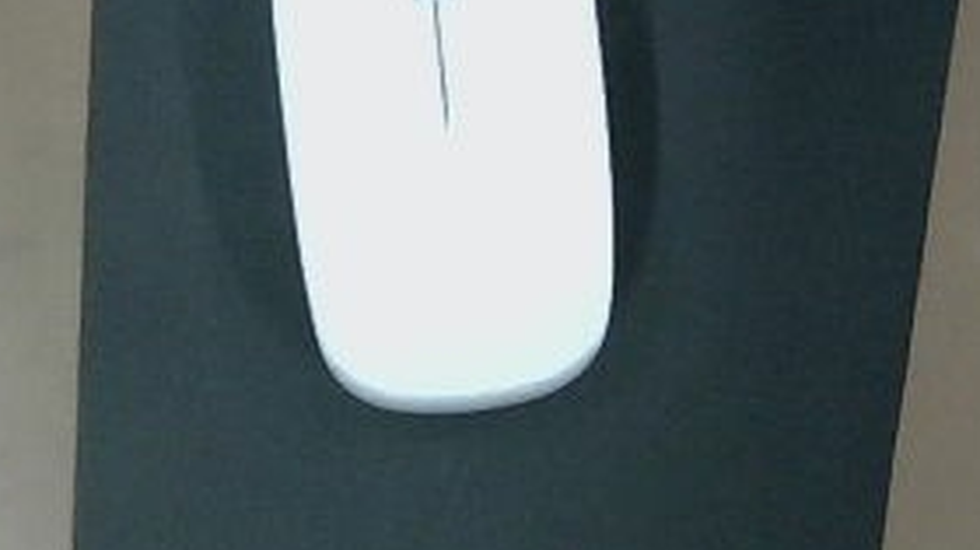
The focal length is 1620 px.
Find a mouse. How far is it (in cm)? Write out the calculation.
Location: (439, 68)
Edge pixels: (281, 119), (605, 89)
Apparent span = sqrt((605 - 281)**2 + (119 - 89)**2) = 325 px
True span ~ 6.4 cm
Depth = focal length * true span / apparent span = 1620 * 6.4 / 325 = 31.9 cm
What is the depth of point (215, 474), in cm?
34.9
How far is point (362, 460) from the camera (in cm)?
34.9
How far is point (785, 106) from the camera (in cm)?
33.6
